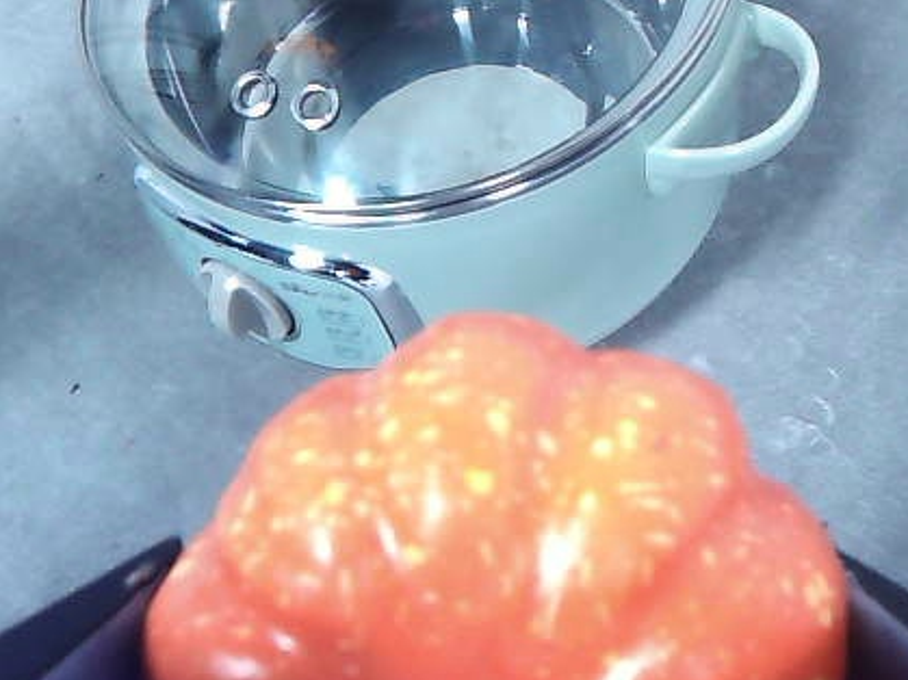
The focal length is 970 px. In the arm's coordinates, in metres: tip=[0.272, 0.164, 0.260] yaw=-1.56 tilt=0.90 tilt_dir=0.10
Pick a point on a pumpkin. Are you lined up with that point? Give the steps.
Pumpkin: pixel (503, 572)
Spot straight below the gripper: (497, 564)
Offset right in the picture ≈ 0.005 m
Offset up in the picture ≈ -0.016 m
Picture right, in the arm's axes = (cos(yaw), sin(yaw)) = (cos(-1.56), sin(-1.56)) = (0.011, -1.000)
Picture up, in the arm's axes = (-sin(yaw), cos(yaw)) = (1.000, 0.011)
Move = offset right × picture right + offset up × picture up = 0.005 × (0.011, -1.000) + (-0.016) × (1.000, 0.011) = (-0.016, -0.005) m
Goal = tip + move = (0.272, 0.164) + (-0.016, -0.005) = (0.256, 0.159) m
Distance to move = √((-0.016)² + (-0.005)²) = 0.017 m
Lined up (within 0.02 m)? 0.017 < 0.02, so yes
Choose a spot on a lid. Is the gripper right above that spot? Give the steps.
Lid: pixel (440, 35)
Spot straight below the gripper: (497, 564)
Offset right in the picture ≈ -0.050 m
Offset up in the picture ≈ 0.334 m
Picture right, in the arm's axes = (cos(yaw), sin(yaw)) = (cos(-1.56), sin(-1.56)) = (0.011, -1.000)
Picture up, in the arm's axes = (-sin(yaw), cos(yaw)) = (1.000, 0.011)
Move = offset right × picture right + offset up × picture up = -0.050 × (0.011, -1.000) + 0.334 × (1.000, 0.011) = (0.333, 0.054) m
Goal = tip + move = (0.272, 0.164) + (0.333, 0.054) = (0.605, 0.218) m
Distance to move = √(0.333² + 0.054²) = 0.337 m
Lined up (within 0.02 m)? 0.337 ≥ 0.02, so no
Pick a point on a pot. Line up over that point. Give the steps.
Pot: pixel (503, 263)
Spot straight below the gripper: (497, 564)
Offset right in the picture ≈ -0.013 m
Offset up in the picture ≈ 0.154 m
Picture right, in the arm's axes = (cos(yaw), sin(yaw)) = (cos(-1.56), sin(-1.56)) = (0.011, -1.000)
Picture up, in the arm's axes = (-sin(yaw), cos(yaw)) = (1.000, 0.011)
Move = offset right × picture right + offset up × picture up = -0.013 × (0.011, -1.000) + 0.154 × (1.000, 0.011) = (0.154, 0.015) m
Goal = tip + move = (0.272, 0.164) + (0.154, 0.015) = (0.426, 0.179) m
Distance to move = √(0.154² + 0.015²) = 0.155 m
Lined up before moving (within 0.02 m)? 0.155 ≥ 0.02, so no
